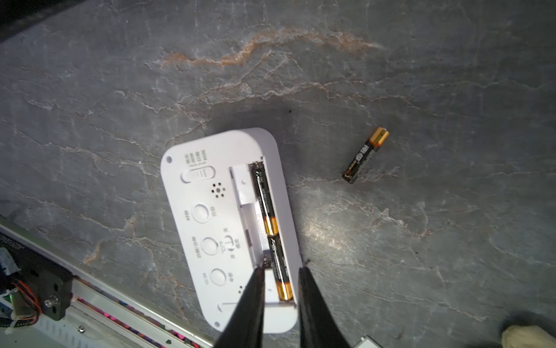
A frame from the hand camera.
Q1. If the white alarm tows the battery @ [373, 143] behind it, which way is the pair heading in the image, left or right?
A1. left

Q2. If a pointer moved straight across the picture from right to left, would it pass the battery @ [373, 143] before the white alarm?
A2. yes

